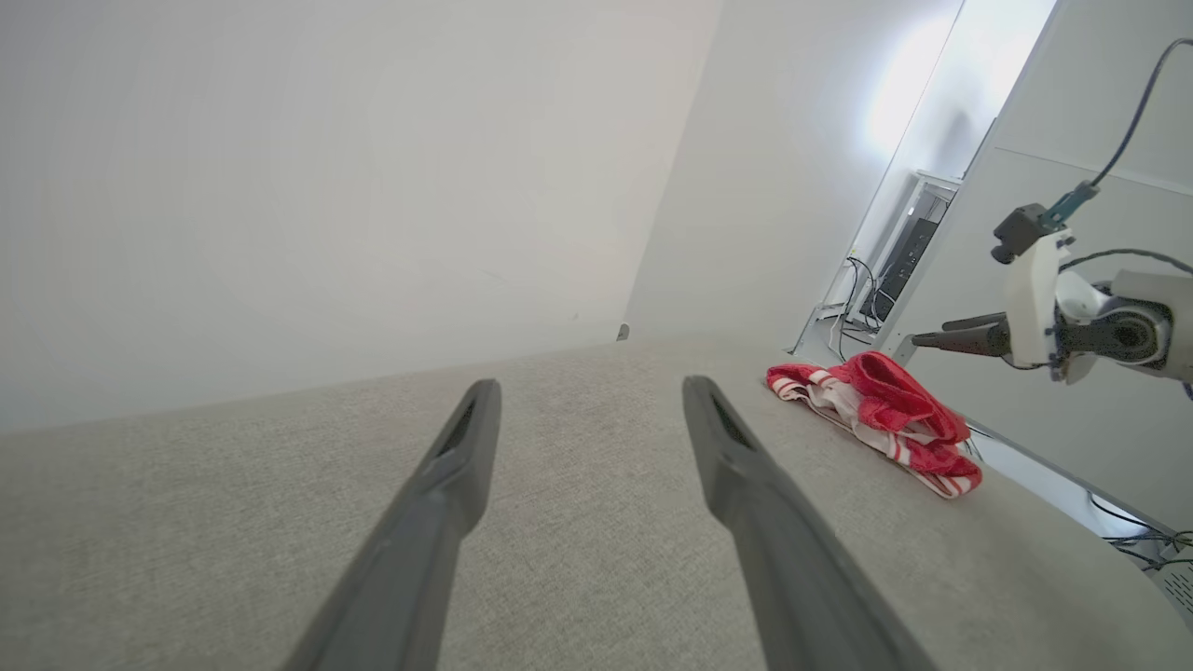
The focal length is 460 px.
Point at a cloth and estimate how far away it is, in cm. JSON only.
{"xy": [863, 394], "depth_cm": 39.3}
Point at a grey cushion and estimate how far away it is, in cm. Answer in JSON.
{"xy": [188, 515], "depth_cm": 18.5}
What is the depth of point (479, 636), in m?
0.167
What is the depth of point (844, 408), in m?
0.398
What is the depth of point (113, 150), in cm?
26.5
